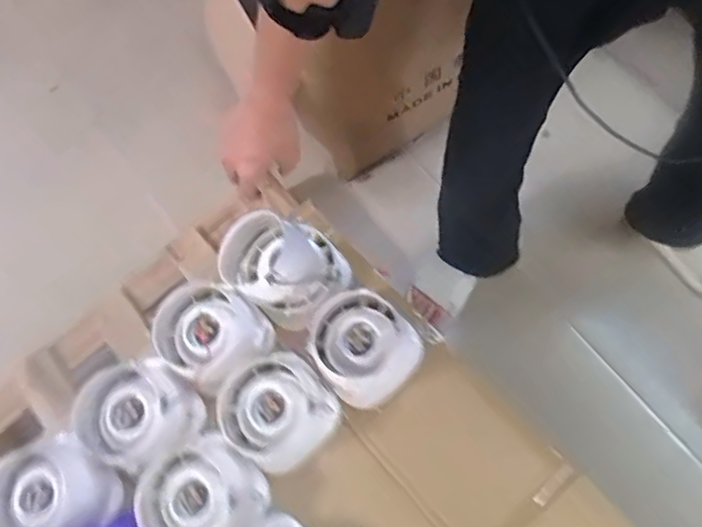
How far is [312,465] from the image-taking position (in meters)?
0.802

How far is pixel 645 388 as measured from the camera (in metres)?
1.143

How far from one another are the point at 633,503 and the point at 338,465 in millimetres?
603

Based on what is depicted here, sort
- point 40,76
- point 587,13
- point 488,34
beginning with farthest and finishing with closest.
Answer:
point 40,76
point 488,34
point 587,13

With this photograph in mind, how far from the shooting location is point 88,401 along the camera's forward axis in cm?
82.2

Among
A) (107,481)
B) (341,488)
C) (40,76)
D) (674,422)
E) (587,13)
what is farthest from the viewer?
(40,76)

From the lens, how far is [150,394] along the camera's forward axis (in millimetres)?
807

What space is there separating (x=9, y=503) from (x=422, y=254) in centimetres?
75.7

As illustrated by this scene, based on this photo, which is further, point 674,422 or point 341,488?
point 674,422

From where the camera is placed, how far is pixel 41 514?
787mm

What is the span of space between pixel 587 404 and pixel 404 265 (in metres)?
0.434

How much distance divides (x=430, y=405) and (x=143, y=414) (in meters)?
0.369

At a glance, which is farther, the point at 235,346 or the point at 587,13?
the point at 235,346

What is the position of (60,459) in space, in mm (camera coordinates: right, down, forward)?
(-380, 257, 837)

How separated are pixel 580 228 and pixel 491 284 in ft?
0.672

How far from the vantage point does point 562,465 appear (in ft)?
2.560

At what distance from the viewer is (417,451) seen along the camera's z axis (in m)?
0.781

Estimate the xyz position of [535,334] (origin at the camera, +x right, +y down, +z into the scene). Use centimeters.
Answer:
(36.2, 13.8, 119.3)

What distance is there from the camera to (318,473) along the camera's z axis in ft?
2.580

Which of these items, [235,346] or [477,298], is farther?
[477,298]

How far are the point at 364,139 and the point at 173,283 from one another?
0.462m

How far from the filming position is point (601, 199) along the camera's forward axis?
3.795ft

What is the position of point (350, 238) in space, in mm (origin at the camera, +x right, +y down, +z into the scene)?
(0, -49, 1208)
